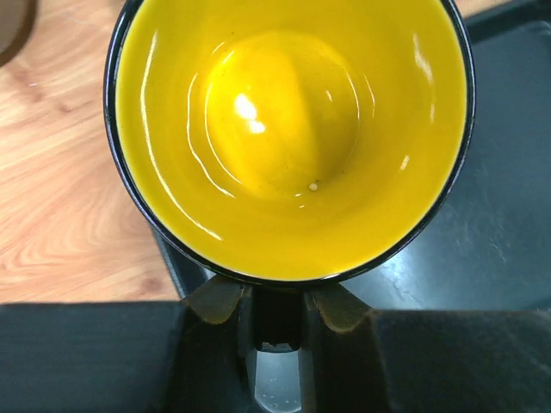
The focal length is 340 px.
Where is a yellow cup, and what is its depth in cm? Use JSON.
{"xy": [289, 135], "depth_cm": 11.8}
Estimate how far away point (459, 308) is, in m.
0.254
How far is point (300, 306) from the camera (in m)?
0.109
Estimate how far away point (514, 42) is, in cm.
24.6
